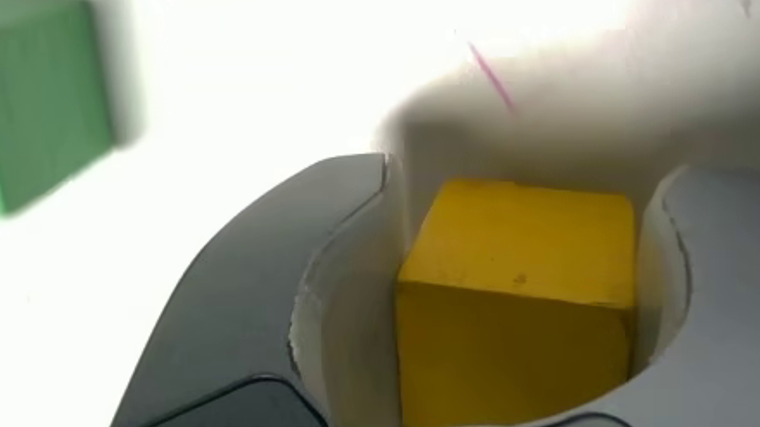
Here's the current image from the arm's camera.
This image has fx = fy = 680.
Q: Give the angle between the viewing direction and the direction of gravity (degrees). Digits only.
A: 33
